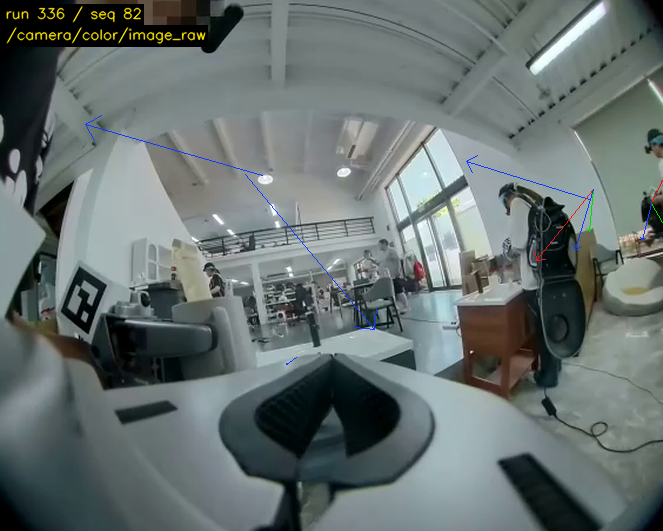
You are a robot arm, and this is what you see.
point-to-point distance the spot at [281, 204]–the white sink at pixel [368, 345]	7.48 metres.
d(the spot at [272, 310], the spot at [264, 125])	6.43 metres.
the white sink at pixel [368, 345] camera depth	0.73 metres.
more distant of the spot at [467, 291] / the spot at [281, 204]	The spot at [281, 204].
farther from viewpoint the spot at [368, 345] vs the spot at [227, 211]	The spot at [227, 211].
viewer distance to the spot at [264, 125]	4.66 metres.
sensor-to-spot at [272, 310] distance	6.47 metres.
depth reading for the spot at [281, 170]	6.82 metres.
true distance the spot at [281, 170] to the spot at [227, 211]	2.86 metres.
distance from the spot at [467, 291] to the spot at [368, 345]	3.59 metres.
